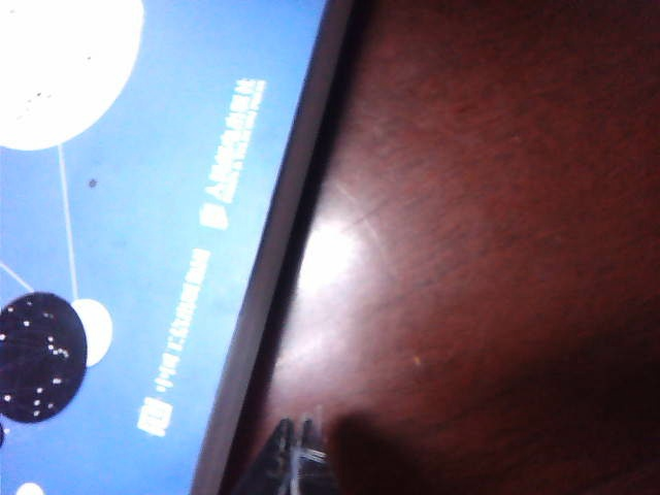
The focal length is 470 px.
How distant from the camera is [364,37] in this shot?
0.14 metres

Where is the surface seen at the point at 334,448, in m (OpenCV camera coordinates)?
(0.000, 0.051, 0.118)

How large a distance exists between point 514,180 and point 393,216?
0.104 ft

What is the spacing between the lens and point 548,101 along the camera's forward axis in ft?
0.40

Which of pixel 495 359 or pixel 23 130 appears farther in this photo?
pixel 23 130

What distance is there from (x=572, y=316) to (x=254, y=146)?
0.09m

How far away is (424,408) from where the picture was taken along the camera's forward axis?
0.12 meters

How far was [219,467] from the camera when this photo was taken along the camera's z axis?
0.376 ft

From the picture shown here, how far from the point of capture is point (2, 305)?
12.4 centimetres

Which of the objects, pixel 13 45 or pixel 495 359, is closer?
pixel 495 359

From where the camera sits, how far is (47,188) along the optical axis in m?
0.13

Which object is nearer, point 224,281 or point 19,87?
point 224,281

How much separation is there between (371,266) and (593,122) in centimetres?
6.6

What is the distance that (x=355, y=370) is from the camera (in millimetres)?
120

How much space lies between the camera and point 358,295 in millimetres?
123

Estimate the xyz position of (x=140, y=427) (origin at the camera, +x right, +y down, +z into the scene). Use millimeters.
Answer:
(-45, 42, 110)

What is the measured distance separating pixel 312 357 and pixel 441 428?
36 millimetres

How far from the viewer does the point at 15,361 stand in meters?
0.12

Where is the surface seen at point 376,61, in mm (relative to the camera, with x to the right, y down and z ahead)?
(12, -52, 133)

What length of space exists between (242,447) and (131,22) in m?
0.12

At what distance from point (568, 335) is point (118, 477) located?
0.11 metres
